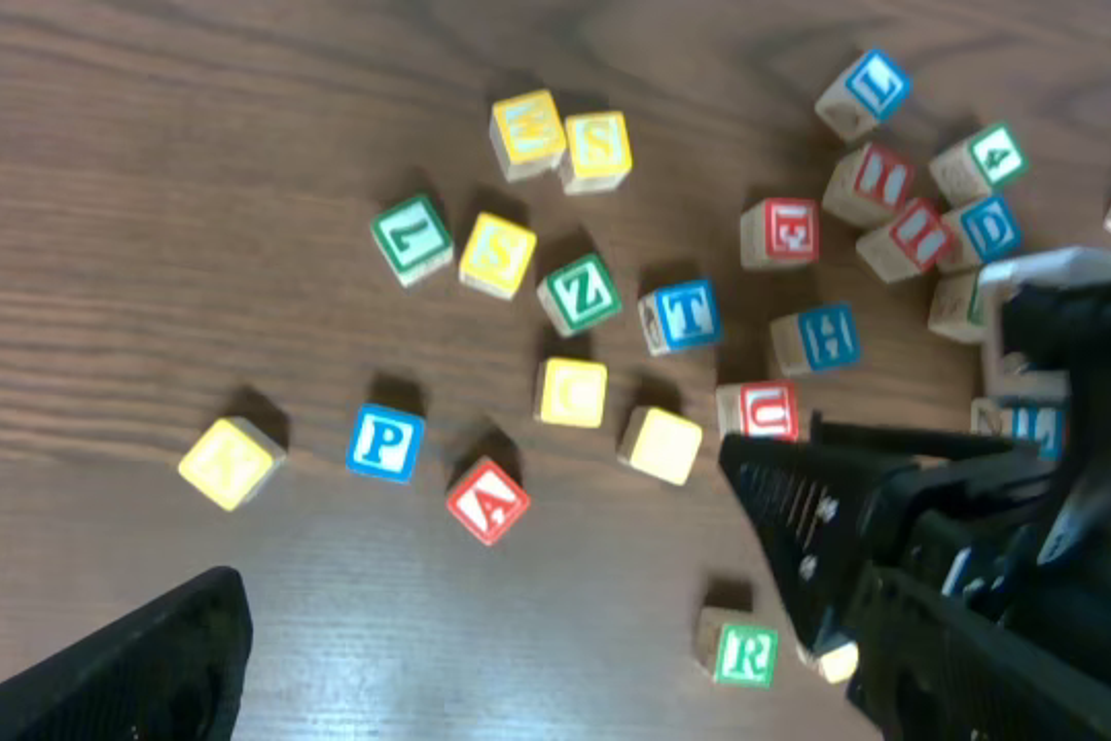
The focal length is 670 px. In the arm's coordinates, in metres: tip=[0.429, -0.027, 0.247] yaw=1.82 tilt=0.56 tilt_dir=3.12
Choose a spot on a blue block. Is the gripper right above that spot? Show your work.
Blue block: at (385, 435)
Where the gripper would land: (465, 480)
Gap right in the picture ~ -0.037 m
Gap up in the picture ~ 0.021 m
Picture right, in the arm's axes = (cos(yaw), sin(yaw)) = (cos(1.82), sin(1.82)) = (-0.247, 0.969)
Picture up, in the arm's axes = (-sin(yaw), cos(yaw)) = (-0.969, -0.247)
Move = gap right * picture right + gap up * picture up = -0.037 * (-0.247, 0.969) + 0.021 * (-0.969, -0.247) = (-0.011, -0.041) m
Target = tip + move = (0.429, -0.027) + (-0.011, -0.041) = (0.418, -0.068) m
Distance to move = sqrt((-0.011)**2 + (-0.041)**2) = 0.042 m
Lined up (within 0.02 m)? 0.042 >= 0.02, so no
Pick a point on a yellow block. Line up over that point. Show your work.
Yellow block: at (572, 394)
Where the gripper would land: (465, 480)
Gap right in the picture ~ 0.051 m
Gap up in the picture ~ 0.042 m
Picture right, in the arm's axes = (cos(yaw), sin(yaw)) = (cos(1.82), sin(1.82)) = (-0.247, 0.969)
Picture up, in the arm's axes = (-sin(yaw), cos(yaw)) = (-0.969, -0.247)
Move = gap right * picture right + gap up * picture up = 0.051 * (-0.247, 0.969) + 0.042 * (-0.969, -0.247) = (-0.053, 0.039) m
Target = tip + move = (0.429, -0.027) + (-0.053, 0.039) = (0.376, 0.012) m
Distance to move = sqrt((-0.053)**2 + 0.039**2) = 0.066 m
Lined up to begin with (within 0.02 m)? 0.066 >= 0.02, so no
